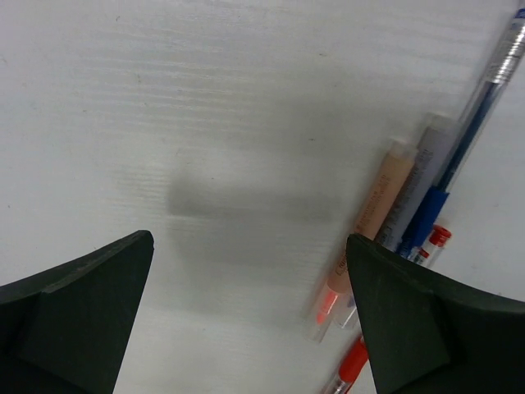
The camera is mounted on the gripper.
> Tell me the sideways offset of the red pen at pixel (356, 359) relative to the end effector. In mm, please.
right by 64 millimeters
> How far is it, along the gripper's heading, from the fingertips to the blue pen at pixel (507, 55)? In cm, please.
3.9 centimeters
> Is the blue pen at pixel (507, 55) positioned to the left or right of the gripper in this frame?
right
